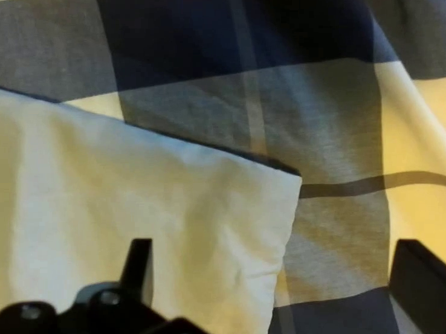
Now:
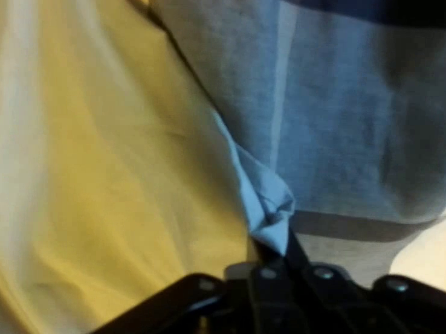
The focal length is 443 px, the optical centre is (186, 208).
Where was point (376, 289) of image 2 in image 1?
on the gripper
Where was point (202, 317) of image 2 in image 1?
on the gripper
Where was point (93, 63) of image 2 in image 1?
[90, 177]
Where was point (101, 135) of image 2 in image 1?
[103, 229]
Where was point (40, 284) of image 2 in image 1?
out of view
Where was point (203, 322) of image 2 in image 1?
on the gripper
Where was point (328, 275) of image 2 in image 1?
on the gripper
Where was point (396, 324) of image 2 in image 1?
on the gripper
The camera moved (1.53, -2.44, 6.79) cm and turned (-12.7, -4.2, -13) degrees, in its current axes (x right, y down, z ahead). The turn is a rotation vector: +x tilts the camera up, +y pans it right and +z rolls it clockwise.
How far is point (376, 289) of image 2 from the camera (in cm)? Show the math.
Same point in image 1: it moves with the camera, so can't triangulate
Depth: about 12.3 cm
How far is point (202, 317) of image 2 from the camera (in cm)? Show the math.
Same point in image 1: it moves with the camera, so can't triangulate
Depth: about 11.5 cm
